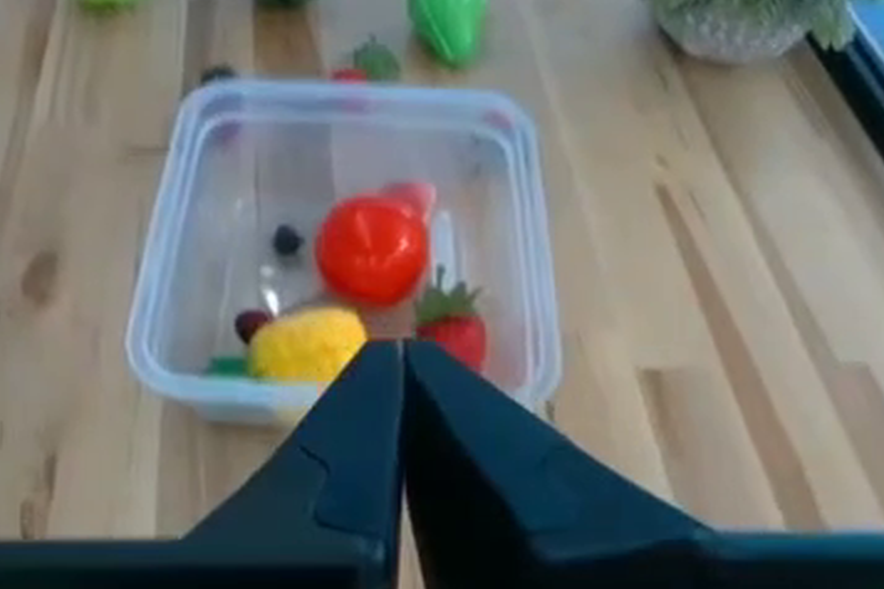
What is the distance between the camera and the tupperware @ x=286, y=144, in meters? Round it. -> Roughly 0.42 m from the viewpoint.
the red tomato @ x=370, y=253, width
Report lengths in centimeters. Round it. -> The red tomato @ x=370, y=253: about 5 cm.
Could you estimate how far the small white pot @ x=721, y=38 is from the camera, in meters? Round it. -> 0.48 m or so.
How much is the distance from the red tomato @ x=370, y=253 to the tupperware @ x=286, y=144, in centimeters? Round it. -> Just about 8 cm.
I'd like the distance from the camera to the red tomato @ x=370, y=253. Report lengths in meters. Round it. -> 0.37 m.
